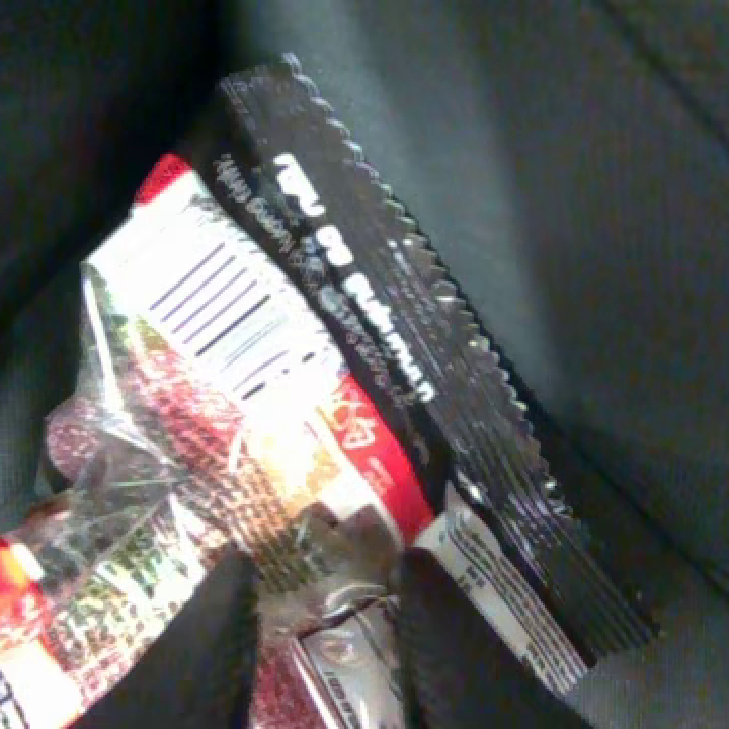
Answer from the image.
The crumpled snack wrapper @ (280,529) is located 0.5 inches from the end effector's fingertips.
